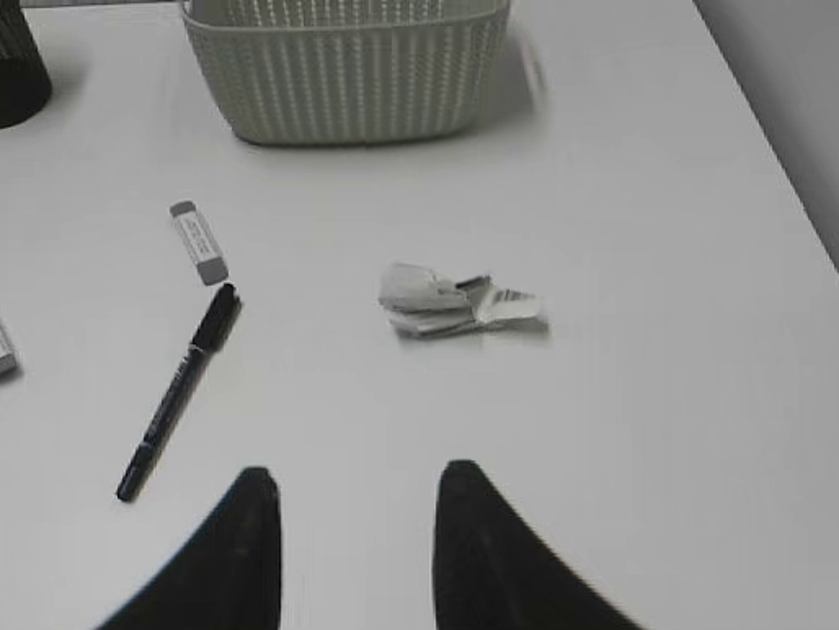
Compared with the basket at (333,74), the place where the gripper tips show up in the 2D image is lower.
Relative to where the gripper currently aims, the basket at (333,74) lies 0.01 meters left and 0.03 meters up.
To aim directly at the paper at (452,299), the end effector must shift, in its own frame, down.
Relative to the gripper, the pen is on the left.
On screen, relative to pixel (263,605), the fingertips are higher.
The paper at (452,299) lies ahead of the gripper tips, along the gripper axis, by 0.28 meters.
